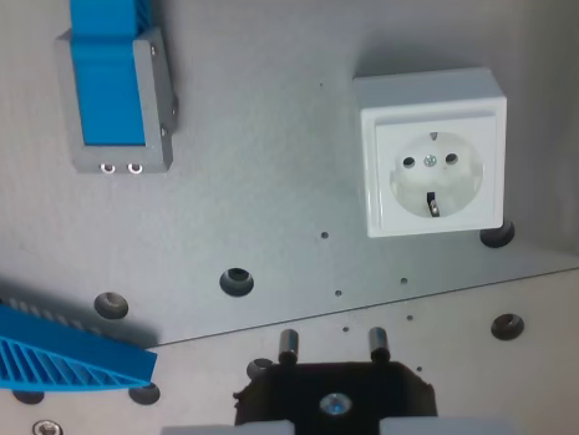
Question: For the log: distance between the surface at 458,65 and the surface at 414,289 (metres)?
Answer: 0.124 metres

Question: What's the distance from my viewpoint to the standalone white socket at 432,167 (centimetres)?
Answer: 33.9 centimetres

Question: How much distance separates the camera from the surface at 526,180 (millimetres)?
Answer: 375 millimetres

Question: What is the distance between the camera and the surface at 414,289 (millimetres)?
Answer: 407 millimetres

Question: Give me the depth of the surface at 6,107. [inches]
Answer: 14.5 inches

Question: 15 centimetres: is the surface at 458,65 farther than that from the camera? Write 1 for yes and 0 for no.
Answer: 1

